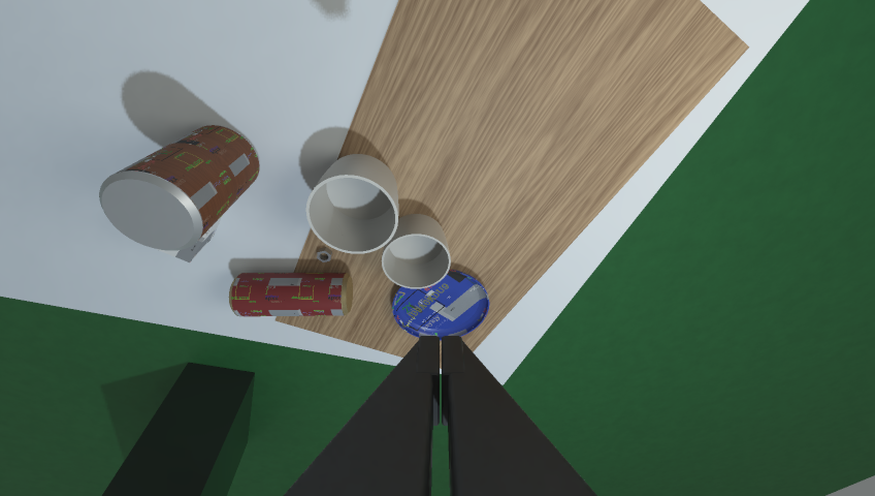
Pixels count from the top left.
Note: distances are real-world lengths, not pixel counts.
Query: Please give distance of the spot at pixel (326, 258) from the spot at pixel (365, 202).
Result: 95 millimeters
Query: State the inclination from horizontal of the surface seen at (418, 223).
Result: 86 degrees
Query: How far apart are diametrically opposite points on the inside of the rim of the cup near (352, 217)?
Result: 80 millimeters
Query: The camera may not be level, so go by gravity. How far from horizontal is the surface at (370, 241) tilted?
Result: 88 degrees
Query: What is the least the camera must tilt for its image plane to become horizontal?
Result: 35 degrees
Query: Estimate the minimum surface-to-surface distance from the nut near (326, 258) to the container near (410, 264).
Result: 69 millimeters
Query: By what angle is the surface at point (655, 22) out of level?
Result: 0 degrees
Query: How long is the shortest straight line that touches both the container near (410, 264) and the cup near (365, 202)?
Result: 8 millimeters
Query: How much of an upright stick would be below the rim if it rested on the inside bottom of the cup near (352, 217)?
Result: 58 millimeters
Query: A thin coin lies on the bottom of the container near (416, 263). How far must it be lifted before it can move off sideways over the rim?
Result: 41 millimeters
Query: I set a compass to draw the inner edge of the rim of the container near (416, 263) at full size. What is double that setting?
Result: 72 millimeters
